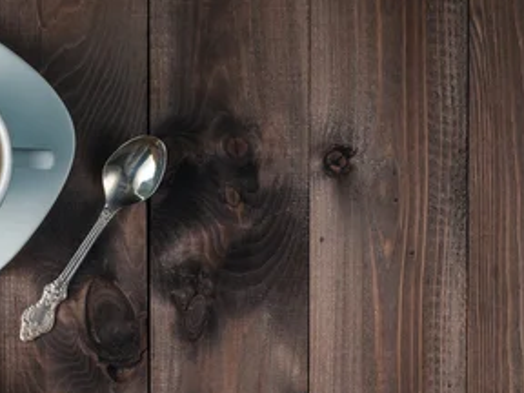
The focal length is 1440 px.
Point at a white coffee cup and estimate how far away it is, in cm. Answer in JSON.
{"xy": [2, 144], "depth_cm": 72.5}
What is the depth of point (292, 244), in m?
0.807
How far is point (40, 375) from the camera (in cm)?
80.5
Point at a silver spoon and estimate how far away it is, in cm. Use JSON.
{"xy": [117, 195], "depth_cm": 78.2}
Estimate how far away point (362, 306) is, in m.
0.809
